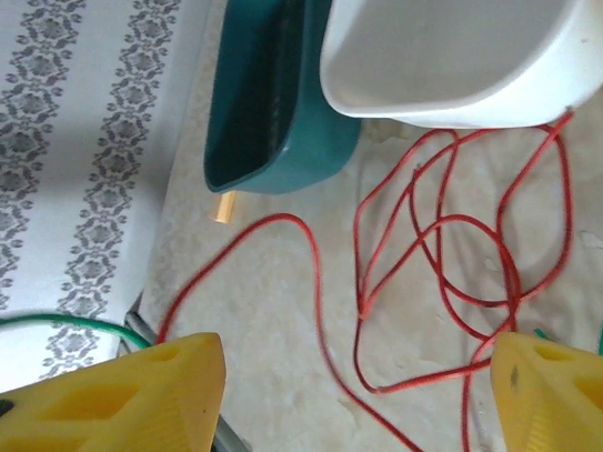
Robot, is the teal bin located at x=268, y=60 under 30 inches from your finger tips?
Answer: Yep
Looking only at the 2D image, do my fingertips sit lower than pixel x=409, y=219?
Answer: Yep
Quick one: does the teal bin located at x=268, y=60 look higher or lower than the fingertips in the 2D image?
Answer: Higher
